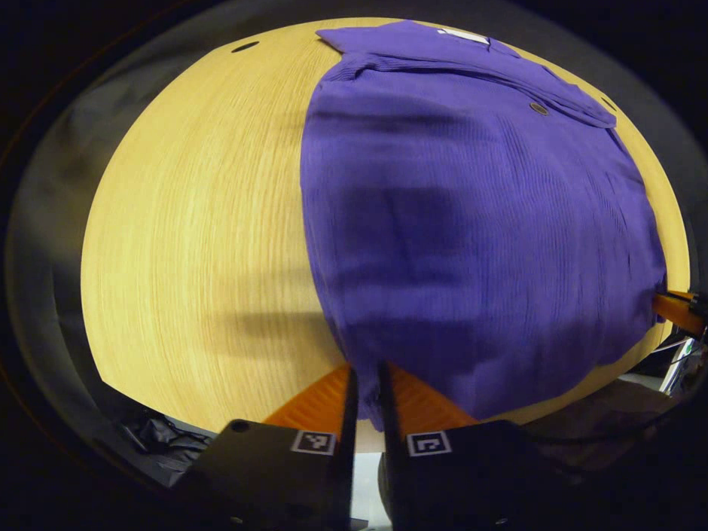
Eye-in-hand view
- I'd like the distance from the camera to the spot at <354, 363>.
- 14.2 cm.
- Depth of the spot at <393, 305> from the viewer?
- 14.2 cm.
- I'd like the distance from the camera to the spot at <329, 264>.
- 14.7 cm.
- Quick one: depth of the spot at <313, 221>?
- 15.2 cm.
